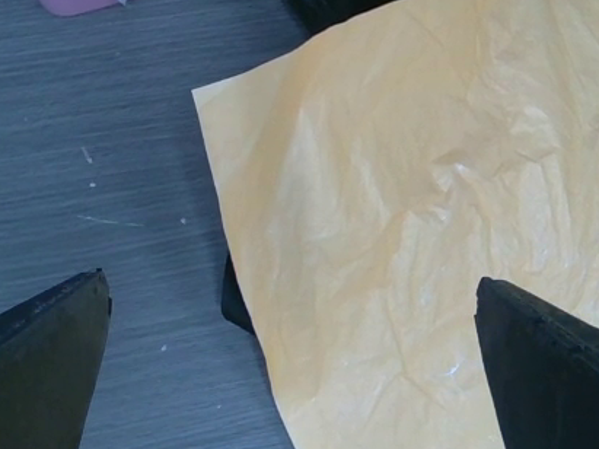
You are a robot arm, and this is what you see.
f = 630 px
Is pixel <563, 156> nearer than 19 centimeters to the camera or not? (Y/N)
Answer: N
how far pixel <293, 28> from pixel <197, 296>
Answer in a sentence.
Answer: Pixel <293, 28> and pixel <197, 296> are 17.3 centimeters apart.
Can you tell if pixel <507, 213> is more than 20 centimeters away from the camera? (Y/N)
Answer: Y
How far is pixel <585, 164> away from pixel <563, 156>? Answer in a sentence.
Answer: Between pixel <585, 164> and pixel <563, 156>, the distance is 1.7 centimeters.
What depth would a depth sensor at the camera report for pixel <188, 347>? Answer in a sentence.
Answer: Pixel <188, 347> is at a depth of 36.2 centimeters.
Find the depth of pixel <197, 296>. Answer in a sentence.
Answer: The camera is separated from pixel <197, 296> by 36.5 centimeters.
Roughly how far is pixel <188, 347> from pixel <481, 35> in the actual scene? Answer in a sentence.
Answer: Measured point to point, pixel <188, 347> and pixel <481, 35> are 24.9 centimeters apart.
